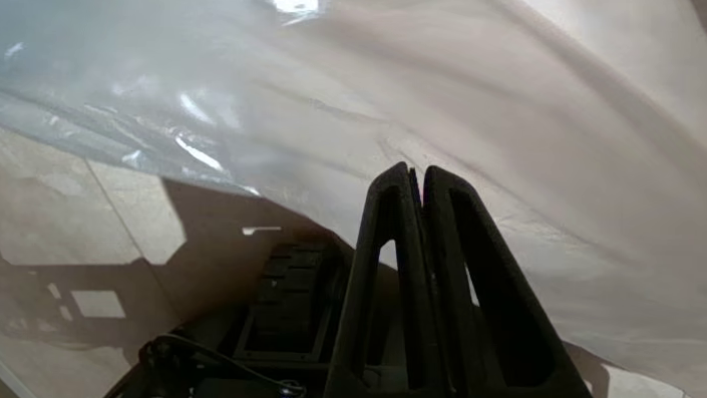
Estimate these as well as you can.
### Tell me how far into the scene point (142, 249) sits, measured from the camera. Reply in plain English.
Point (142, 249) sits 756 mm from the camera.

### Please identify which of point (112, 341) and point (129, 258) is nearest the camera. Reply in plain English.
Measured from the camera, the closer of point (112, 341) and point (129, 258) is point (129, 258).

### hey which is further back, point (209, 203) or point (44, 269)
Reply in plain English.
From the camera's viewpoint, the farther of point (209, 203) and point (44, 269) is point (44, 269).

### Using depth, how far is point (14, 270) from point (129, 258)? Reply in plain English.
Point (129, 258) lies at a distance from point (14, 270) of about 181 mm.

